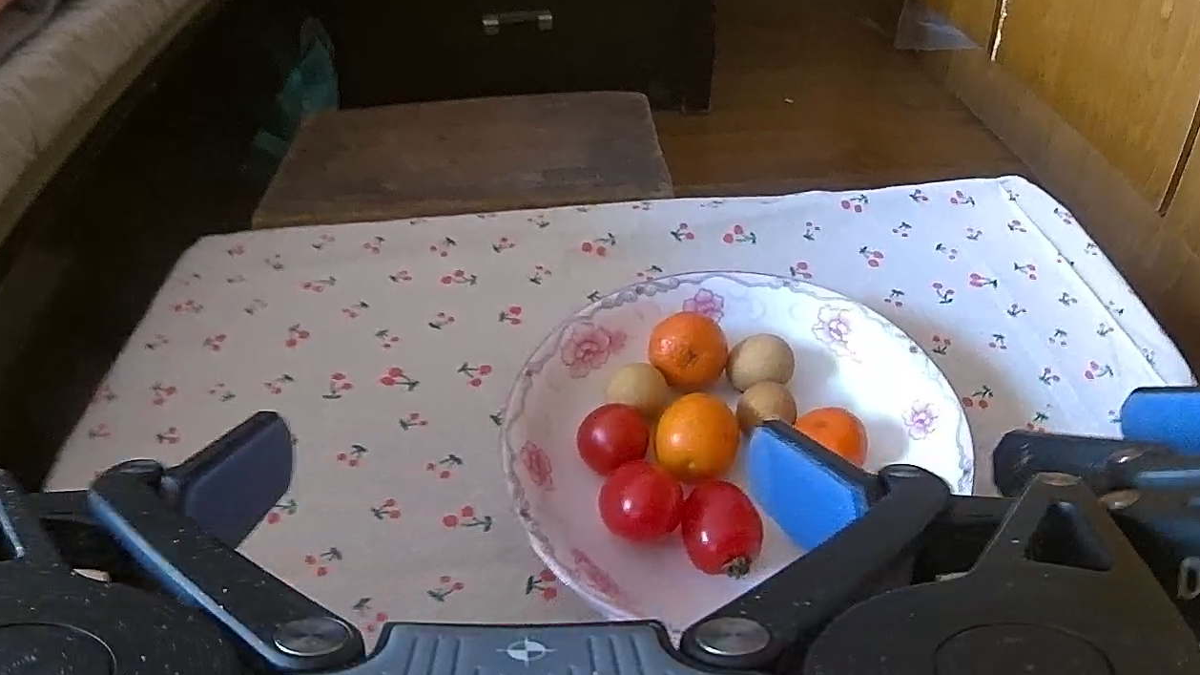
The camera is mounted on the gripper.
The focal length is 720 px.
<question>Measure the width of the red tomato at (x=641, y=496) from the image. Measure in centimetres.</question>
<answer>Maybe 2.9 centimetres.</answer>
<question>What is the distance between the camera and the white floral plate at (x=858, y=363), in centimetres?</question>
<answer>The camera is 29.2 centimetres from the white floral plate at (x=858, y=363).</answer>
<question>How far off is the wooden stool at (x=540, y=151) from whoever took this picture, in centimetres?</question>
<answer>Roughly 49.1 centimetres from the viewpoint.</answer>
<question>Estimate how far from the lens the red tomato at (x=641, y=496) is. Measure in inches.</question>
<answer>Roughly 9.2 inches from the viewpoint.</answer>
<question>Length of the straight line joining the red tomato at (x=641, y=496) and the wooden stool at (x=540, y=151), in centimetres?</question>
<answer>Close to 30.4 centimetres.</answer>
